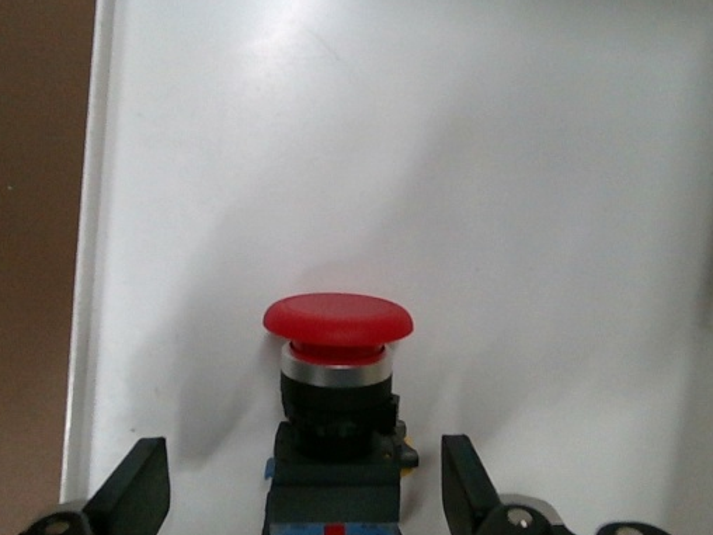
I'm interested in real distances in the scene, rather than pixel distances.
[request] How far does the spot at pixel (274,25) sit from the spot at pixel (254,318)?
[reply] Around 8.5 centimetres
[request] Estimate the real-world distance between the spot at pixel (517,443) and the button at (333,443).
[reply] Around 6.9 centimetres
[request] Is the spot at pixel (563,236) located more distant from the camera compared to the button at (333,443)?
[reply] Yes
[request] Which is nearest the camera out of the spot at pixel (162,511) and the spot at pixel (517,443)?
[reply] The spot at pixel (162,511)
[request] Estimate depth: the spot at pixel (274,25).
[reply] Around 15.2 centimetres
